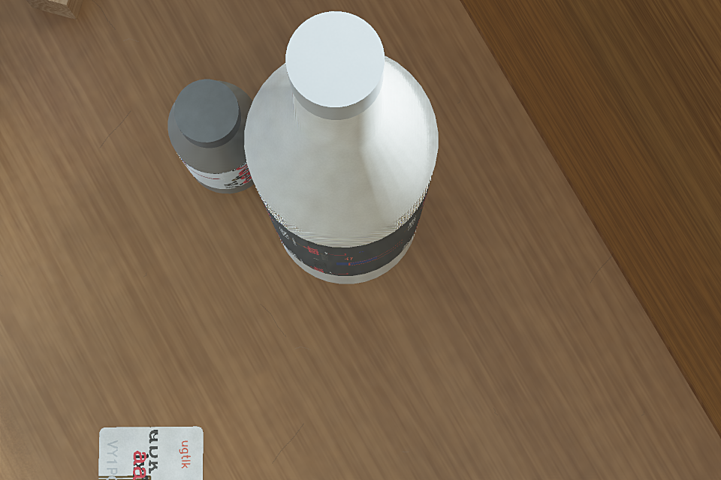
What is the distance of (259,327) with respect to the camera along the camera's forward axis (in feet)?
2.238

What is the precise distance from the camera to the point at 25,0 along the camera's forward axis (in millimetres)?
707

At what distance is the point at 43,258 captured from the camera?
27.06 inches

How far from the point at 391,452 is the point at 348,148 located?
0.875 ft

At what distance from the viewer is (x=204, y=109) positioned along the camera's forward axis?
0.599 m

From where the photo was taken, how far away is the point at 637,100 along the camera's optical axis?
0.686 m

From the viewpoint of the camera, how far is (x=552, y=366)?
67.9 centimetres

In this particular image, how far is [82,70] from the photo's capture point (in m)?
0.701

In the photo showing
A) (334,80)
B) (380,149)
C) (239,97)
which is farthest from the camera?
(239,97)

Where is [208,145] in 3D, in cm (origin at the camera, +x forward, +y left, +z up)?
(60.3, 7.1, 4.4)

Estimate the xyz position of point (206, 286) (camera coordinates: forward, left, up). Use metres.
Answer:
(0.685, 0.082, -0.025)

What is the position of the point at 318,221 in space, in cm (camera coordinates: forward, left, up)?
(49.4, 1.6, 0.7)

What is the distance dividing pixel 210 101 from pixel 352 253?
105mm

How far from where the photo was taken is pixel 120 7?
70.6 centimetres

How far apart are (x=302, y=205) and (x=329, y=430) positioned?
0.218 m

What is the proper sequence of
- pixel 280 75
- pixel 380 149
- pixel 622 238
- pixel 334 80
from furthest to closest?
1. pixel 622 238
2. pixel 280 75
3. pixel 380 149
4. pixel 334 80

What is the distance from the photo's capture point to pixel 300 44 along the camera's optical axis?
393mm

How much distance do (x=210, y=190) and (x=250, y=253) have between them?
4.0 cm

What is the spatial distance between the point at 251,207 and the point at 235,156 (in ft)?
0.240

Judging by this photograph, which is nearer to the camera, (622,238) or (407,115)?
(407,115)

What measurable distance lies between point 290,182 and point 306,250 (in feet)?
0.329

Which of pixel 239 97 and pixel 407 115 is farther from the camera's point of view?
pixel 239 97
